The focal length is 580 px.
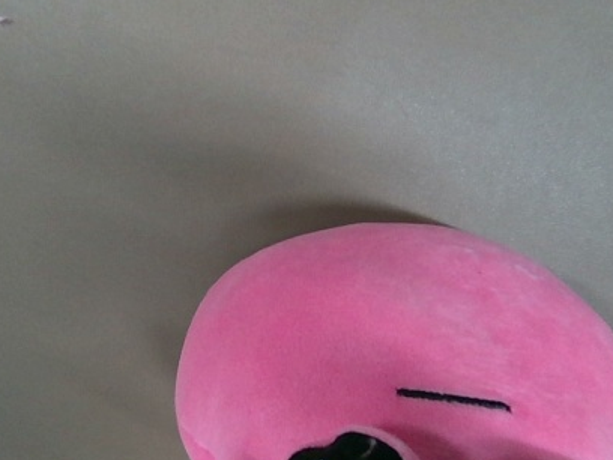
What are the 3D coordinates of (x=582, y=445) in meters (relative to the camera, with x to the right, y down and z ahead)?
(0.092, 0.072, 0.186)

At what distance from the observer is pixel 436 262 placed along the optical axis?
22.2 cm

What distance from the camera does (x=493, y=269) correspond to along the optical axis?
226 millimetres

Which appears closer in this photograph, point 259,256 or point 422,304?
point 422,304

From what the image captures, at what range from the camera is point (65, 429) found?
12.51 inches

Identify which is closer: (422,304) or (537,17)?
(422,304)

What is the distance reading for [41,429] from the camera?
1.048ft

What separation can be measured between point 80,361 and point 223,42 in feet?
0.594

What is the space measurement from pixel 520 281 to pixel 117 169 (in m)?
0.196

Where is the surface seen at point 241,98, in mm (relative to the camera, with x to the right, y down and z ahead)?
(-31, -62, 281)

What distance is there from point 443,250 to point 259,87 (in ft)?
0.387

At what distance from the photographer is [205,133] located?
0.935 ft

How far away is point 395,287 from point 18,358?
220 mm

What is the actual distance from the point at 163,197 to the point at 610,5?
0.733 feet

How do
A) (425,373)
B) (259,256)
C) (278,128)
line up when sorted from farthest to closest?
1. (278,128)
2. (259,256)
3. (425,373)

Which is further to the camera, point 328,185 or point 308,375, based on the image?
point 328,185

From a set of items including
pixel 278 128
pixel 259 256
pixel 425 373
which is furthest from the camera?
pixel 278 128

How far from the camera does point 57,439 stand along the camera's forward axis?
0.319 metres

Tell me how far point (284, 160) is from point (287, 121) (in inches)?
0.72

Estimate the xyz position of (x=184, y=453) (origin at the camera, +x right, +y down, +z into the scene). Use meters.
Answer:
(-0.067, 0.122, 0.312)

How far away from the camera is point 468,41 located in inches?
10.45

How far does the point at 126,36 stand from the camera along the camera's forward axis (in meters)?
0.282

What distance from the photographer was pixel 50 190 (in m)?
0.298
